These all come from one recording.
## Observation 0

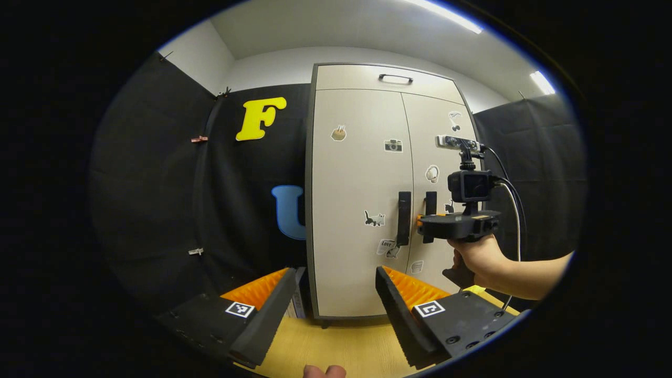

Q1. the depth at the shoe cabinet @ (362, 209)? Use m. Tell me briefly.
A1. 0.41 m or so.

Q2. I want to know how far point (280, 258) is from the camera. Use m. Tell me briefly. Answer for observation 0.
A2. It's about 0.78 m away.

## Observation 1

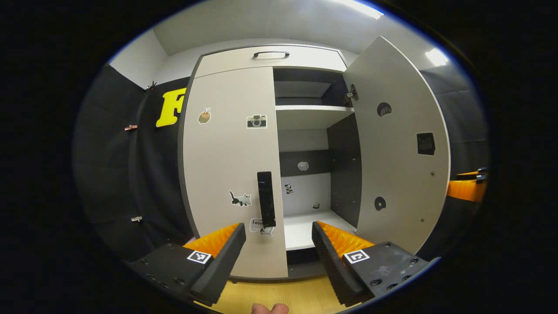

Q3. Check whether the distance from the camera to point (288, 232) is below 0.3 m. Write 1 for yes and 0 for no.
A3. 0

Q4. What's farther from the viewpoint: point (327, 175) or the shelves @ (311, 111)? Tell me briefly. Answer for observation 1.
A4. That would be point (327, 175).

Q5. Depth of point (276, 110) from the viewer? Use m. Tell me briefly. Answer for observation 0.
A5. Roughly 0.78 m from the viewpoint.

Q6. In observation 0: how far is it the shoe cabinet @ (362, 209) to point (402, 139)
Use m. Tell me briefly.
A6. I'd say 0.23 m.

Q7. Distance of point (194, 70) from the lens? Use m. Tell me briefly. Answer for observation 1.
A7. Estimated at 0.30 m.

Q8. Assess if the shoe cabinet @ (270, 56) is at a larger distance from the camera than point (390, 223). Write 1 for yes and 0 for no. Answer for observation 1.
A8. 1

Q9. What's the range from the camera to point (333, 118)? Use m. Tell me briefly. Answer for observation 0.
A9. Approximately 0.41 m.

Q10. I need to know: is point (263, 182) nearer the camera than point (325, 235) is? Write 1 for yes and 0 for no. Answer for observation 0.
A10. 0

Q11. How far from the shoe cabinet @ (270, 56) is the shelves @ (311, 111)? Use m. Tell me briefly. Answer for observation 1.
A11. My estimate is 0.25 m.

